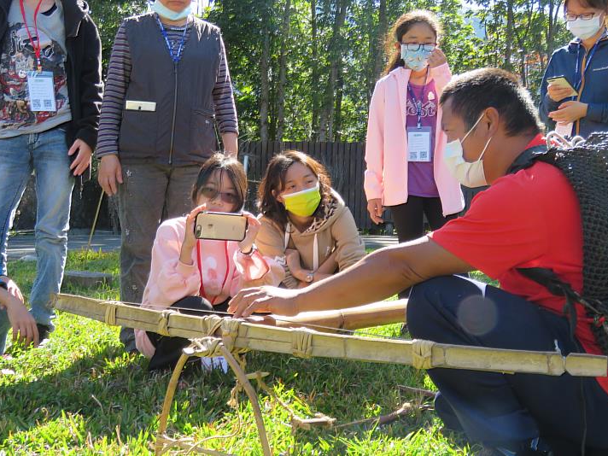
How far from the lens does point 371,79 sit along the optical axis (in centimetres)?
1949

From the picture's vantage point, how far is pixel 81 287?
614 cm

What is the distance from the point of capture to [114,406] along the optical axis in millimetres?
2849

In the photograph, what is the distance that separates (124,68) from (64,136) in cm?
51

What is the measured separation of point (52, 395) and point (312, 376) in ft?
3.74

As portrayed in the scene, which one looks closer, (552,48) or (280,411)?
(280,411)

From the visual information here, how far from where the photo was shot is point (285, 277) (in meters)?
4.13

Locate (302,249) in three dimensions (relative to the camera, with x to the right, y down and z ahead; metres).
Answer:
(-0.01, 0.13, 4.19)

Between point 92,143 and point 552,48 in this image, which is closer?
point 92,143

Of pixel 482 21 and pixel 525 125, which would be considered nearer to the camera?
pixel 525 125

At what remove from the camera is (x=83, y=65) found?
13.3 feet

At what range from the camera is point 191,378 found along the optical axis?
10.5 feet

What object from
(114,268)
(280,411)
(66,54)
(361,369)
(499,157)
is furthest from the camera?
(114,268)

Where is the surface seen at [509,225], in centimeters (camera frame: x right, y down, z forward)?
(59, -1, 200)

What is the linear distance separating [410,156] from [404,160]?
42 millimetres

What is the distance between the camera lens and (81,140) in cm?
388

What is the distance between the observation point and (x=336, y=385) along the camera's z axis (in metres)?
3.14

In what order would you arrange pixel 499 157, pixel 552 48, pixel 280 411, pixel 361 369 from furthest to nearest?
pixel 552 48
pixel 361 369
pixel 280 411
pixel 499 157

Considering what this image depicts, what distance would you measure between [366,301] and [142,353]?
1.70 metres

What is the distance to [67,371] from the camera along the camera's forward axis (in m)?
3.31

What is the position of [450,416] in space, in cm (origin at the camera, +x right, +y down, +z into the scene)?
(54, 69, 256)

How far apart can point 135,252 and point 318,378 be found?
1369 millimetres

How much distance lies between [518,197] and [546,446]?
805 millimetres
